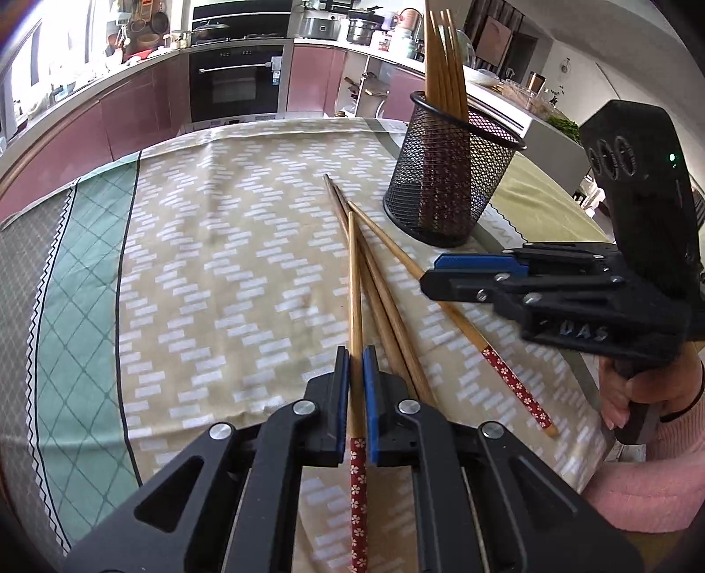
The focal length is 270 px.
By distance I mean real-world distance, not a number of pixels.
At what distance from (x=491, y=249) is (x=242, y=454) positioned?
22.7 cm

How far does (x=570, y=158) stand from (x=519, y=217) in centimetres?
82.0

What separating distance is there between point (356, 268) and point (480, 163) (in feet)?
0.34

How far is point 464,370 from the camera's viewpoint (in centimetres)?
14.0

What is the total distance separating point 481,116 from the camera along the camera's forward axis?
0.573ft

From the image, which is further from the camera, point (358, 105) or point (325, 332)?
point (358, 105)

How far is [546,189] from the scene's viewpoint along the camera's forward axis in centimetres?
35.3

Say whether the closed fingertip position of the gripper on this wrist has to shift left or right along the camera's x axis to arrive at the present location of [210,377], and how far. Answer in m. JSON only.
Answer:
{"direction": "left", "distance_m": 0.068}

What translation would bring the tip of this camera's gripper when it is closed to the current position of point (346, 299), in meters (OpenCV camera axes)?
(-0.004, -0.027, 0.023)

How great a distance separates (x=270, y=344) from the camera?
0.423 ft

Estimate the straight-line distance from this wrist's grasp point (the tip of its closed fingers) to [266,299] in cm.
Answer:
5.7

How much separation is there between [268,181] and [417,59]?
1.36 metres

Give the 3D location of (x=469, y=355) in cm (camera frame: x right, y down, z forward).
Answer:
(6.8, 4.1, 14.6)

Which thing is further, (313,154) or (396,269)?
(313,154)

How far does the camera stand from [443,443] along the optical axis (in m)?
0.06

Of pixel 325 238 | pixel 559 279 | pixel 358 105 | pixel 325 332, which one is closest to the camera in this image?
pixel 559 279

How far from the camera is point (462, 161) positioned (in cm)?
14.7

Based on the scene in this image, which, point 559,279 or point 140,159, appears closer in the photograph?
point 559,279

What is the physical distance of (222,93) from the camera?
1559 millimetres

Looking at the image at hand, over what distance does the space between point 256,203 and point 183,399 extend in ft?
0.47

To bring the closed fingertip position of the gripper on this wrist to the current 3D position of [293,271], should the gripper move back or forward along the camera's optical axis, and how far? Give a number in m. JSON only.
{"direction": "forward", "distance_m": 0.028}

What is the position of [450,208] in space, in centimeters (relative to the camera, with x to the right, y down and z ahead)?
(6.7, -5.4, 17.6)

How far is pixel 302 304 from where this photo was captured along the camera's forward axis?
14.6cm

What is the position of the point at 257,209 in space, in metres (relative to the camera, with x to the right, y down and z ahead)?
(-0.071, -0.056, 0.185)

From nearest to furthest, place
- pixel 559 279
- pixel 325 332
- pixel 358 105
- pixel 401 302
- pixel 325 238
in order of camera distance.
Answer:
pixel 559 279, pixel 325 332, pixel 401 302, pixel 325 238, pixel 358 105

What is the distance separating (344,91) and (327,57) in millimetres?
423

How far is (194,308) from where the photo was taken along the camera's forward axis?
0.426 ft
